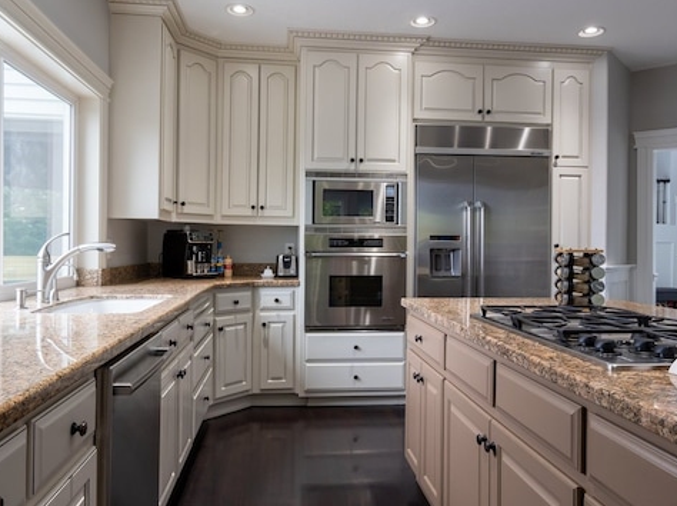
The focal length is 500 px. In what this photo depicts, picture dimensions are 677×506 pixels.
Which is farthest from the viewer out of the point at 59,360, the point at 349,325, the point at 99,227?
the point at 349,325

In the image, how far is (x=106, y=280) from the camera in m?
3.02

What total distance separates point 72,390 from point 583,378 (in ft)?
3.52

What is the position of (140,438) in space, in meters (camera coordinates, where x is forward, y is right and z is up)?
(1.54, -0.61, -0.57)

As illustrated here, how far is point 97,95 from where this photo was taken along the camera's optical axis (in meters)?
2.94

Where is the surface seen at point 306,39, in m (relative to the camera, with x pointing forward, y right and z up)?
(3.55, -0.22, 1.49)

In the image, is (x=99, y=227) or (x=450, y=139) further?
(x=450, y=139)

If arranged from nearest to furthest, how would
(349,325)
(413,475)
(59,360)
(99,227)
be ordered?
(59,360) → (413,475) → (99,227) → (349,325)

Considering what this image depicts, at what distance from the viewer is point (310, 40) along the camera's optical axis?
356 cm

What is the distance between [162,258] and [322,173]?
4.59 ft

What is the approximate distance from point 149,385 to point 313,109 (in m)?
2.46

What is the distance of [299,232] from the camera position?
3.84m

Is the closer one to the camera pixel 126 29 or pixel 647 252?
pixel 126 29

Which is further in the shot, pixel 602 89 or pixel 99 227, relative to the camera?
pixel 602 89

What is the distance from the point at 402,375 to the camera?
3536 millimetres

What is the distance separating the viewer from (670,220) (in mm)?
7780

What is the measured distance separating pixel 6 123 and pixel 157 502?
1.77 meters

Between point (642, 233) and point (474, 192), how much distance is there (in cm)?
152

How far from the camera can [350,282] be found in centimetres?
357

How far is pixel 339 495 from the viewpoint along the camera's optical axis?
2298 millimetres

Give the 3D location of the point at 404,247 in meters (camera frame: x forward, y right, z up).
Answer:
(3.58, 0.48, 0.03)

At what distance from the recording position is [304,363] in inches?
139

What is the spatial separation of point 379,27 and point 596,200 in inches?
80.8
